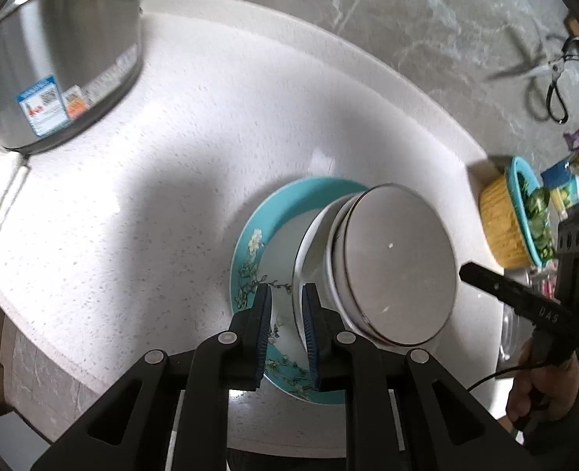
What's the distance to pixel [468, 334] from the camera position? Reply in plain English.
252 millimeters.
How far away does the white speckled table at [157, 195] sit from the point where this was shot? Reply in plain English.
Close to 171 millimeters.
What distance is pixel [237, 66] from the camera at? Reply in plain English.
252 millimeters or so.
i need the depth for pixel [136, 164]
Reply in plain English.
Approximately 171 millimeters.
What is the true 3D distance from the white speckled table at [157, 195] to pixel [489, 239]? Reply in plain English.
Approximately 521 millimeters.
Can you tell how much farther the camera is from pixel [125, 282] than from pixel [249, 338]? Reply in plain English.
Around 63 millimeters, I think.
Please verify whether the lens is less than 700 millimeters from pixel [397, 107]. Write 1 for yes and 0 for no.
1
How far away does pixel [489, 239] sit from the point where this was shot? Reply in plain English.
343 millimeters.
